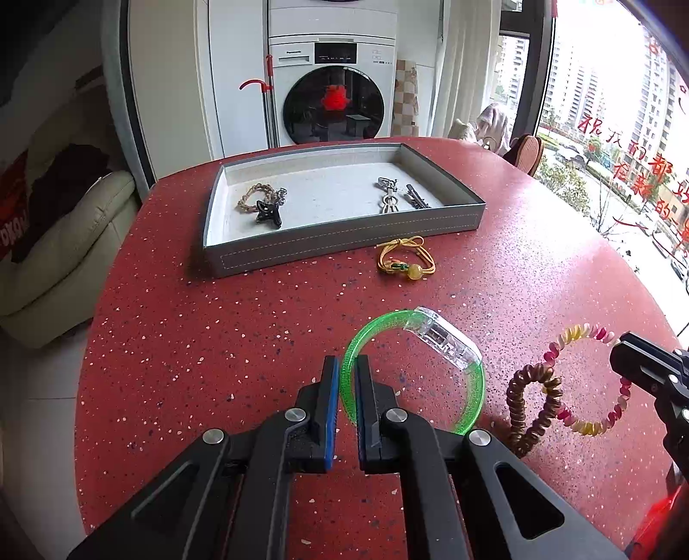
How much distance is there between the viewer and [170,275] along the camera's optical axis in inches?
8.98

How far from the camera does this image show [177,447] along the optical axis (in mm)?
127

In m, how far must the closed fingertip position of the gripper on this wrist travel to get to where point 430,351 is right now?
0.078

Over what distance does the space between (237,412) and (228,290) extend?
0.108 metres

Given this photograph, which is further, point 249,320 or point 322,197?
point 322,197

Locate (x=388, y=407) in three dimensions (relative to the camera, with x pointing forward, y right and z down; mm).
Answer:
(87, 14, 39)

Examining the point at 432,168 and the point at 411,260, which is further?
the point at 432,168

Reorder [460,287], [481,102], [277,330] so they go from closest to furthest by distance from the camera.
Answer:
[277,330], [460,287], [481,102]

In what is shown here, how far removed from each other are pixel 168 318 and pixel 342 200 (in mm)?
229

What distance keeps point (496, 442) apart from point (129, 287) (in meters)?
0.328

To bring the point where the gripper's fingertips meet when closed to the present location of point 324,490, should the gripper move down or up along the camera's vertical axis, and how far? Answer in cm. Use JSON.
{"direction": "down", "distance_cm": 7.4}

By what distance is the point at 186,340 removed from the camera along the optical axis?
18.1 centimetres

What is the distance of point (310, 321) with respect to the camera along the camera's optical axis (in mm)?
196

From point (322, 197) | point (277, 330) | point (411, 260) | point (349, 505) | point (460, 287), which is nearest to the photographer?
point (349, 505)

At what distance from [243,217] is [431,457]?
0.296m

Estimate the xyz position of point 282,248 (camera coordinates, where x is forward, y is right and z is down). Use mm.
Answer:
(221, -56, -40)

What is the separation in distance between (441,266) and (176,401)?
248 mm

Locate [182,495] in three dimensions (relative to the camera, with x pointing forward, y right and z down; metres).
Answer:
(0.046, -0.045, 0.054)

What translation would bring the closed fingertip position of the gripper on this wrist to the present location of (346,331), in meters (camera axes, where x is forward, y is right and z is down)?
(0.060, -0.001, -0.008)

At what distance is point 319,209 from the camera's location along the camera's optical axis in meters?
0.291

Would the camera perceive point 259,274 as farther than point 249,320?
Yes

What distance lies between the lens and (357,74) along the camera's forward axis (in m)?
0.924

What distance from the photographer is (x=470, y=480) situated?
0.055 meters

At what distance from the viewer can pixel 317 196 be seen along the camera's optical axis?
0.311 m

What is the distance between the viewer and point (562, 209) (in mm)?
358

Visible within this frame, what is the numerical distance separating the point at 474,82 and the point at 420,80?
16.94 inches

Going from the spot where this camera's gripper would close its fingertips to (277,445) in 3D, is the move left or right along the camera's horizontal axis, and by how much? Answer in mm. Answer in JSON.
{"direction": "left", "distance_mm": 20}
